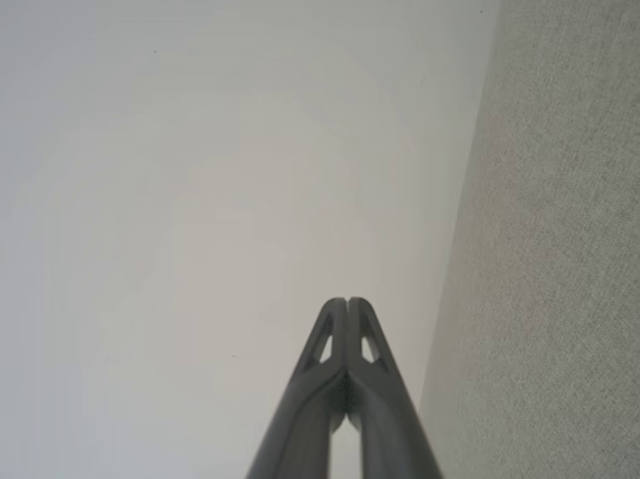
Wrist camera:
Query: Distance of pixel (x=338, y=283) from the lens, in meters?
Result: 0.716
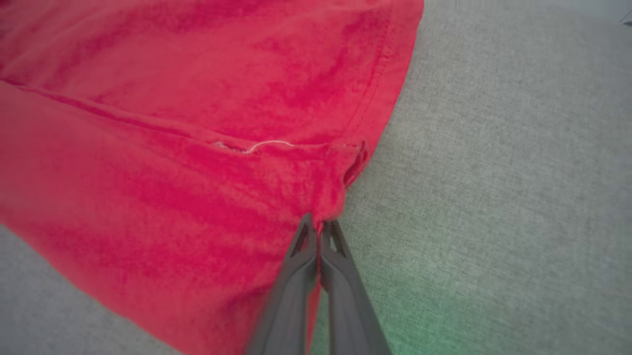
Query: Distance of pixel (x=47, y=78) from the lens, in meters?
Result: 0.151
